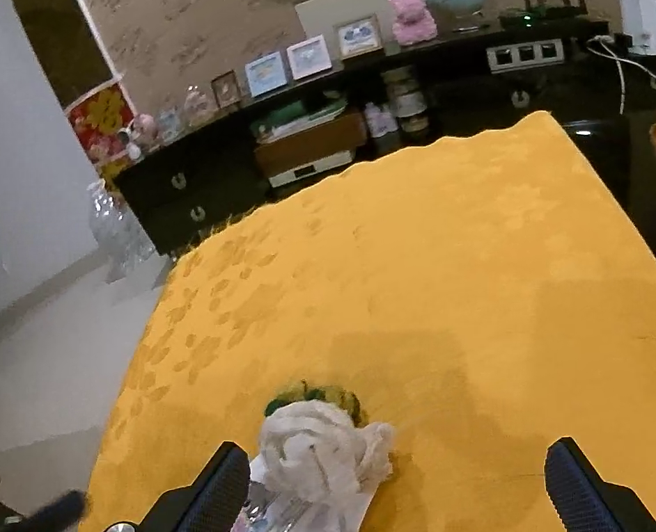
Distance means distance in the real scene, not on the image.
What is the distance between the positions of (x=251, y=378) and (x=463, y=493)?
0.201 meters

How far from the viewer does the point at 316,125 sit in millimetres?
1341

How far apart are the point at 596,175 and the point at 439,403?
0.304 m

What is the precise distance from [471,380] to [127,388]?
35.0 centimetres

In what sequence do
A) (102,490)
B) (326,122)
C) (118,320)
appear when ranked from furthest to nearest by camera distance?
(118,320) → (326,122) → (102,490)

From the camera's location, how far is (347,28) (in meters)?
1.189

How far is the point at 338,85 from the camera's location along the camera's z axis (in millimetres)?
1322

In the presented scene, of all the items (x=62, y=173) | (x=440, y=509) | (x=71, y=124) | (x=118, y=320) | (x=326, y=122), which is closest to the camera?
(x=440, y=509)

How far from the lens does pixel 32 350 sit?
70.02 inches

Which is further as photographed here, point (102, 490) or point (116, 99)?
point (116, 99)

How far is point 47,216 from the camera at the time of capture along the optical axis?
202.5 centimetres

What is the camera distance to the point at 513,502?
0.184 meters

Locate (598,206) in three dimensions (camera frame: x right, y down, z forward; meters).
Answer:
(0.246, -0.065, 0.341)

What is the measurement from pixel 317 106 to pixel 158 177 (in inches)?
23.03

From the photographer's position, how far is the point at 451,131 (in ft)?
3.926

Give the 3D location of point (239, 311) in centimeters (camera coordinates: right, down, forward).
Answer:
(-9.1, 4.4, 43.1)

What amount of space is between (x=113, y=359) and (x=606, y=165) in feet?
4.711

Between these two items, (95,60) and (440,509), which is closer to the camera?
(440,509)

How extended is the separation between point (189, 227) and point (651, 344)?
148.6 cm

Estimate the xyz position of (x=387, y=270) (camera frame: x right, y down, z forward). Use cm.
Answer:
(5.4, 0.4, 38.9)

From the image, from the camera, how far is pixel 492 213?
1.312 feet

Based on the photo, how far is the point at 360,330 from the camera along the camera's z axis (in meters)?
0.339

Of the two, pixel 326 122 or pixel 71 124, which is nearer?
pixel 326 122
